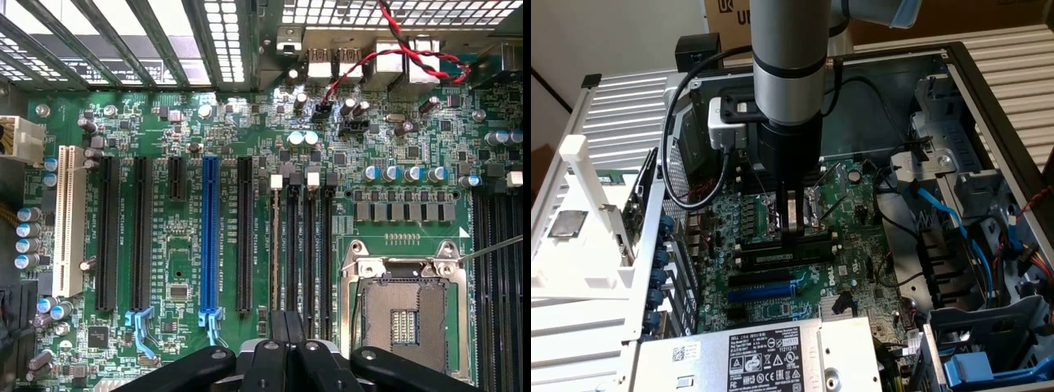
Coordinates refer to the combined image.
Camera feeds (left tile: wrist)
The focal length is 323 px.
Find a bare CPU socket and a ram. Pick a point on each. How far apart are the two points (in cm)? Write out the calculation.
Bare CPU socket: pixel (404, 310), depth ≈ 19.2 cm
Ram: pixel (274, 245), depth ≈ 18.7 cm
Gap across the image ≈ 8.8 cm
Depth gap = 19.2 − 18.7 = 0.5 cm
Total distance = √(gap across the image² + depth gap²) = √(8.8² + 0.5²) = 8.8 cm
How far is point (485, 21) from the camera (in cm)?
16.1
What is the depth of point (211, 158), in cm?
19.0
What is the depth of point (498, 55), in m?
0.180
